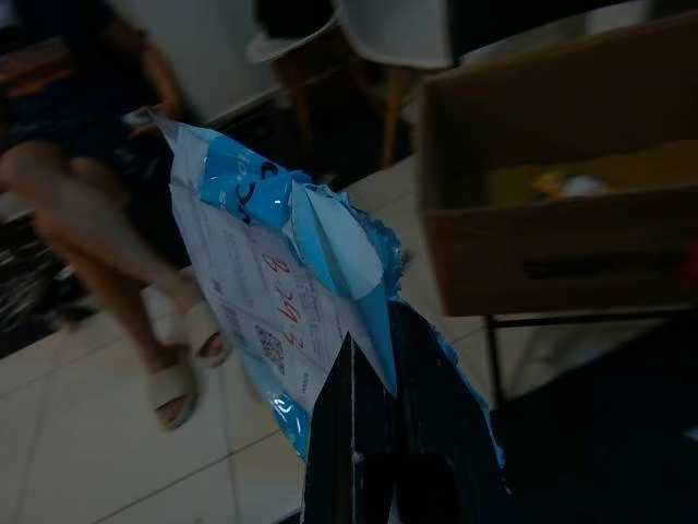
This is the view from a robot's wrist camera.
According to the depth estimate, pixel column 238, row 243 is fourteen centimetres from the camera.
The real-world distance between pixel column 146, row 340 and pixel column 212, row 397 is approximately twenty-one centimetres.
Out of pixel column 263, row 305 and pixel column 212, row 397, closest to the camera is pixel column 263, row 305.
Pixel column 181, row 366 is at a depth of one hundred nine centimetres.
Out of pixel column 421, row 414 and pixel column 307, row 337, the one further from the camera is pixel column 307, row 337.
